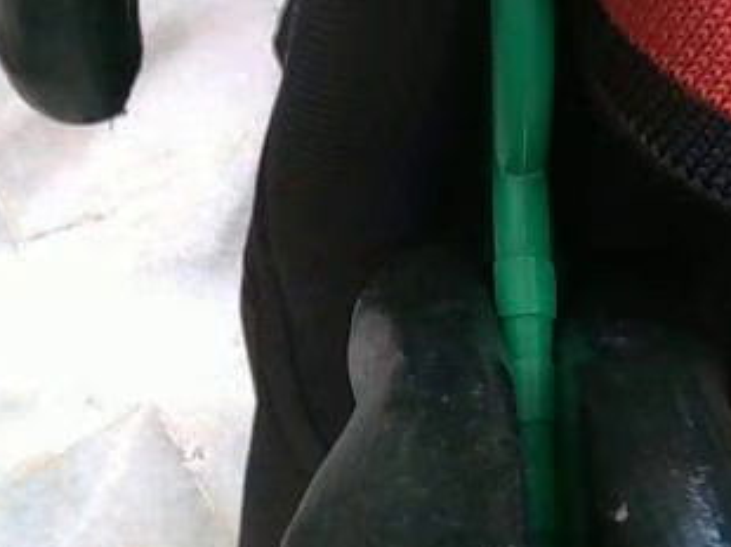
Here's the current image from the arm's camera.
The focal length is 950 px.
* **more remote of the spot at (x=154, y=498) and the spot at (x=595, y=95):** The spot at (x=154, y=498).
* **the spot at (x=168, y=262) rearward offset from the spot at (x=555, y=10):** 802 mm.
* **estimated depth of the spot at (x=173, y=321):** 862 mm.
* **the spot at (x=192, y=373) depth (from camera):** 844 mm.
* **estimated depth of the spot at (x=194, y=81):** 952 mm.
